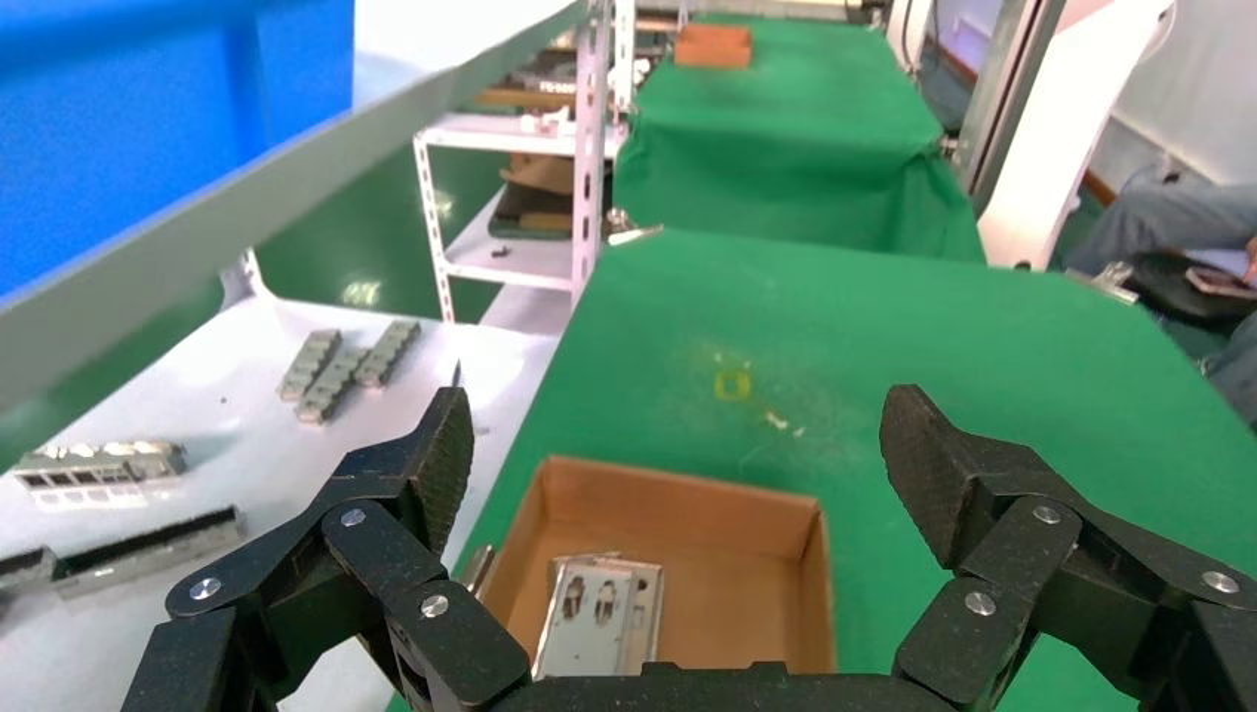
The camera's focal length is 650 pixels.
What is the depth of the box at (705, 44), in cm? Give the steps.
Actual span ≈ 17.6 cm
Edge pixels: (677, 43), (751, 48)
Span in pixels = √((751 − 677)² + (48 − 43)²) = 74 px
Distance from the camera = focal length × actual span / span in pixels = 650 × 17.6 / 74 = 154.6 cm
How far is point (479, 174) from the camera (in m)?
2.582
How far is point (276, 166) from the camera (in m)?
0.201
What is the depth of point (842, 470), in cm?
49.1
